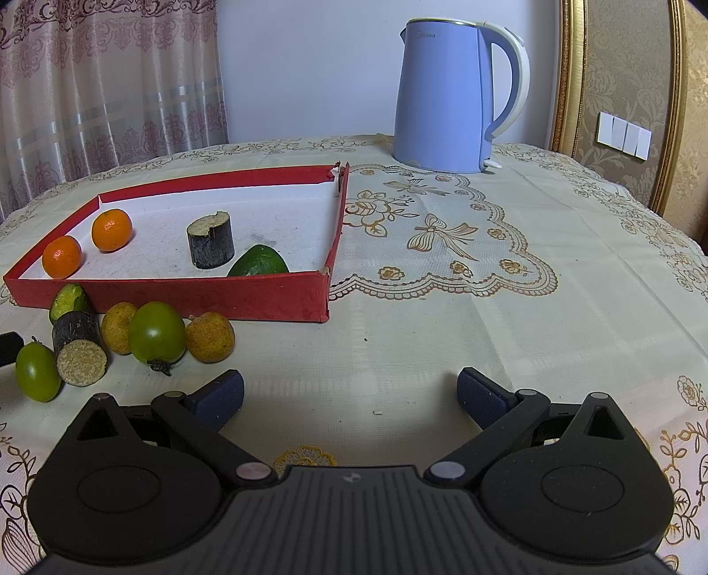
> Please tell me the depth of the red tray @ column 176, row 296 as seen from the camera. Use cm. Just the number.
17.3
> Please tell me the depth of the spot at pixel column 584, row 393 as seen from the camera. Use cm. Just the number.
13.9
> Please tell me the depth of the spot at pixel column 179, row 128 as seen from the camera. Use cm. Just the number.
104.7
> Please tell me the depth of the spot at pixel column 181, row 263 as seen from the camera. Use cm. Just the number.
24.1
